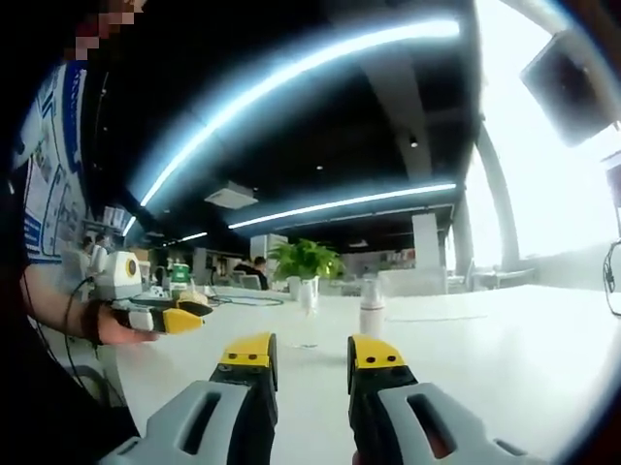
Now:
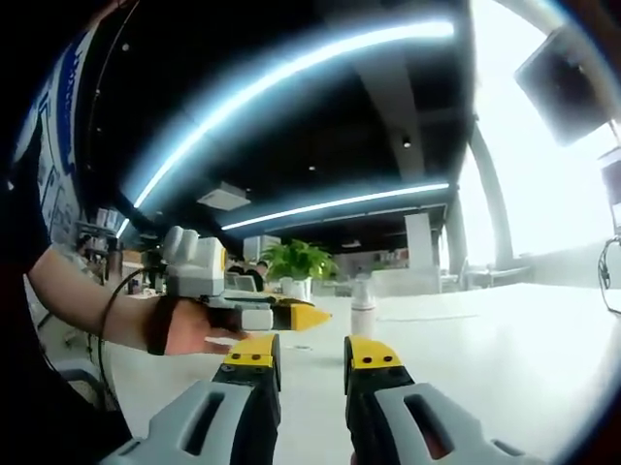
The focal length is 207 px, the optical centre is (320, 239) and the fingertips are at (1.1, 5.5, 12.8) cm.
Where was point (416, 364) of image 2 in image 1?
[420, 364]
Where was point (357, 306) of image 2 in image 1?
[366, 306]
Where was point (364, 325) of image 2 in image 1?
[372, 325]
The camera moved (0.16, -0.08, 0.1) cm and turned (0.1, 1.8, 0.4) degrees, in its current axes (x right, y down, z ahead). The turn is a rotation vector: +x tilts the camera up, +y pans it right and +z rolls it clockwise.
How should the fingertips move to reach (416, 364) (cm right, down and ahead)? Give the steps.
Match in image 1: (420, 364)
Lens distortion: too large to triangulate
Estimated depth: about 22.0 cm
Right of the camera: about 13.1 cm
Down from the camera: about 17.1 cm
From the fingertips = (right, down, depth) - fingertips = (13.1, 17.1, 22.0) - (1.1, 5.5, 12.8) = (12.0, 11.6, 9.2) cm
Is that point where the fingertips would close? no
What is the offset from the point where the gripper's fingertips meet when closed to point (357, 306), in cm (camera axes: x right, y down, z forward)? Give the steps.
Match in image 1: (366, 306)
Lens distortion: small
With the camera's turn undone = (366, 306) rotated by (-0.1, -1.8, -0.4) degrees = (360, 306)
Shift in x = 360 - 357 = 3 px, too small to triangulate
Estimated depth: about 27.3 cm
Right of the camera: about 5.2 cm
Down from the camera: about 9.3 cm
From the fingertips = (right, down, depth) - fingertips = (5.2, 9.3, 27.3) - (1.1, 5.5, 12.8) = (4.1, 3.8, 14.5) cm
Is that point where the fingertips would close? no
